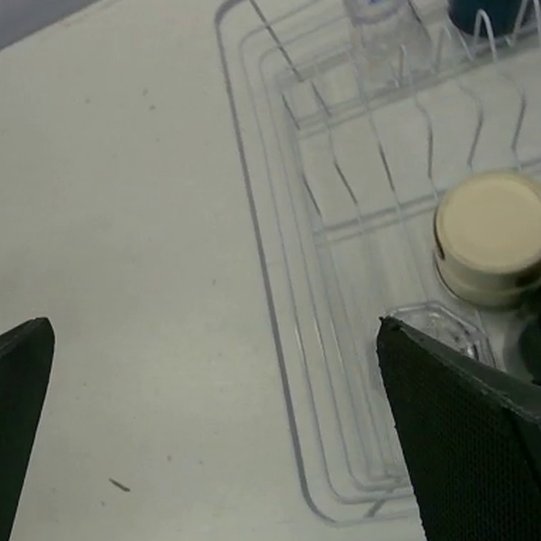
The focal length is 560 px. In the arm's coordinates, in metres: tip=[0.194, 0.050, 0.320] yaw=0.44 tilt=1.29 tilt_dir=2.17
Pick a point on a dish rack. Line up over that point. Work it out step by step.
Dish rack: at (351, 157)
Where the gripper would land: (432, 401)
Error right in the picture ≈ -0.039 m
Error up in the picture ≈ 0.212 m
Picture right, in the arm's axes = (cos(yaw), sin(yaw)) = (cos(0.44), sin(0.44)) = (0.905, 0.426)
Picture up, in the arm's axes = (-sin(yaw), cos(yaw)) = (-0.426, 0.905)
Move = error right × picture right + error up × picture up = -0.039 × (0.905, 0.426) + 0.212 × (-0.426, 0.905) = (-0.126, 0.175) m
New position = tip + move = (0.194, 0.050) + (-0.126, 0.175) = (0.068, 0.225) m
Length of the move = √((-0.126)² + 0.175²) = 0.216 m
Lined up to begin with (within 0.02 m)? 0.216 ≥ 0.02, so no
